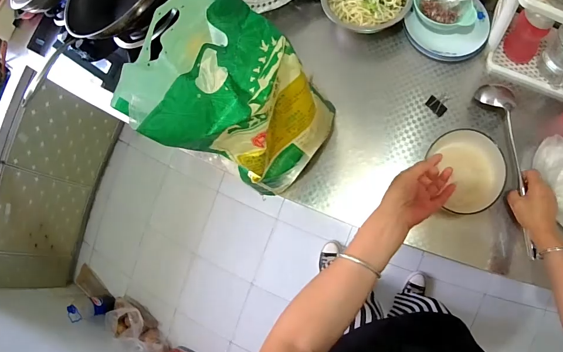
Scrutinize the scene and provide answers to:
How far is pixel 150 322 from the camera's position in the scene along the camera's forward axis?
1.479 meters

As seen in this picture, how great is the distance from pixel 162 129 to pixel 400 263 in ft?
3.943

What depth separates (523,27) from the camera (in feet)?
1.711

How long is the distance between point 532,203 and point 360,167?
75.6cm

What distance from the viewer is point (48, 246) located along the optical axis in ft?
4.744

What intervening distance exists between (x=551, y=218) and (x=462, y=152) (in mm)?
203

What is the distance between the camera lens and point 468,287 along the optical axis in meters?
1.220

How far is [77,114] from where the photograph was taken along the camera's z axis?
4.396ft

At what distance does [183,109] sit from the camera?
1.121 feet

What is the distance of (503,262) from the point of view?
2.108 ft

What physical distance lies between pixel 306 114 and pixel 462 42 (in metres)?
0.382

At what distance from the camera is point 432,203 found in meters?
0.497

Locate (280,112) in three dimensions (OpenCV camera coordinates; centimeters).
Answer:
(-0.2, -8.8, 49.6)

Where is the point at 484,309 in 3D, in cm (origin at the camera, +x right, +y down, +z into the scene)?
(76.7, 56.1, 119.6)

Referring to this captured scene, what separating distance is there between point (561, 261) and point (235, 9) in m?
0.542

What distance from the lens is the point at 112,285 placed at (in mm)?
1630

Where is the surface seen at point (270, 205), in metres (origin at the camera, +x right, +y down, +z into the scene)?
(-0.050, 0.125, 1.511)
